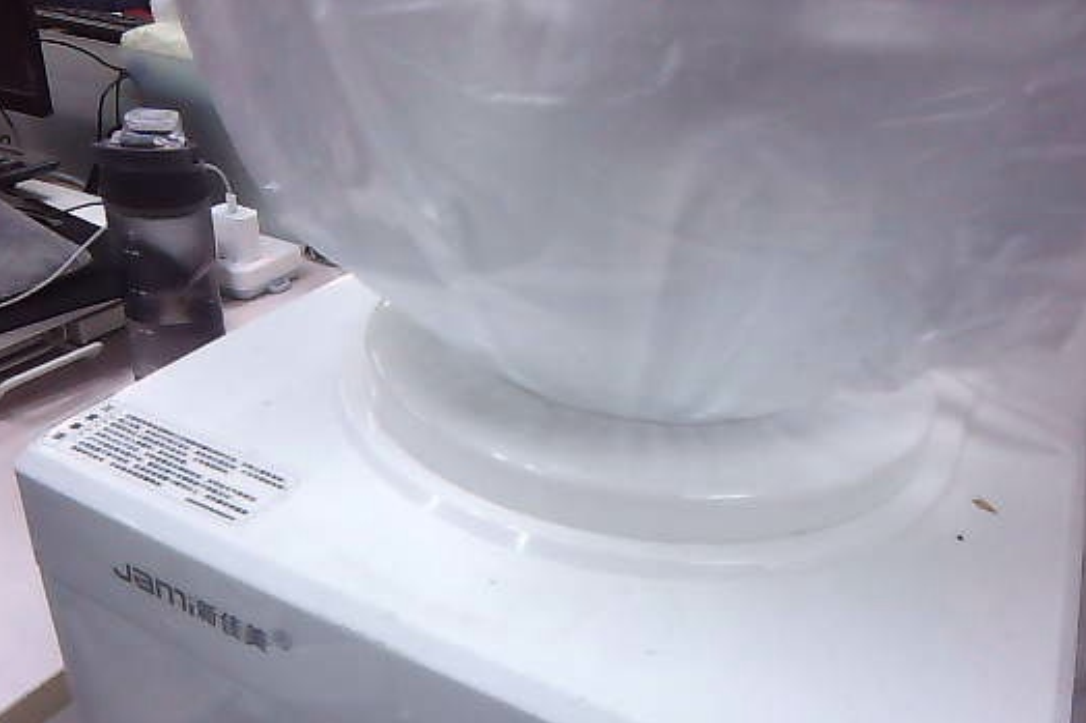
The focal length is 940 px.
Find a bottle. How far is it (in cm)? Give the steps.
Pixel: (154, 179)
Endpoints: (115, 247), (213, 230)
Size in the image = √((213 - 115)² + (247 - 230)²) = 99 px
Physical size ≈ 6.8 cm
Distance = focal length × physical size / size in the image = 940 × 6.8 / 99 = 64.6 cm
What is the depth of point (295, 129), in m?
0.234
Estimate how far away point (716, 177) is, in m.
0.190
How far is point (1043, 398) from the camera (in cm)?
32.8
